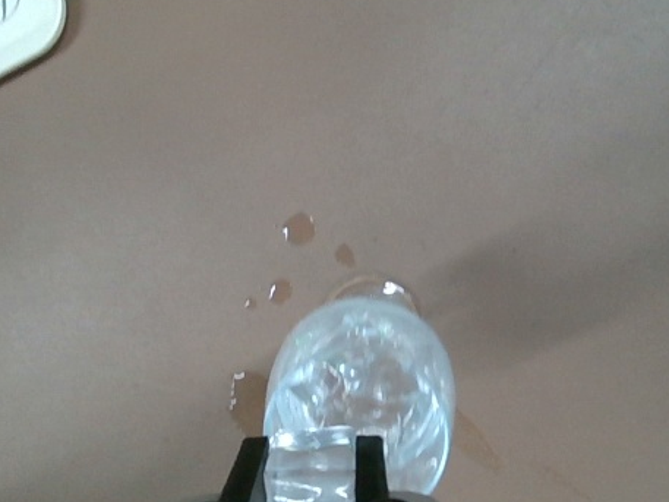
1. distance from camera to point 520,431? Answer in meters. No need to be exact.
0.38
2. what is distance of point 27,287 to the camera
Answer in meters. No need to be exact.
0.40
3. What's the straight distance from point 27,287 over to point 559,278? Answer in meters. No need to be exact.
0.37
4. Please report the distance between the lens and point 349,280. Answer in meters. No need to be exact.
0.38
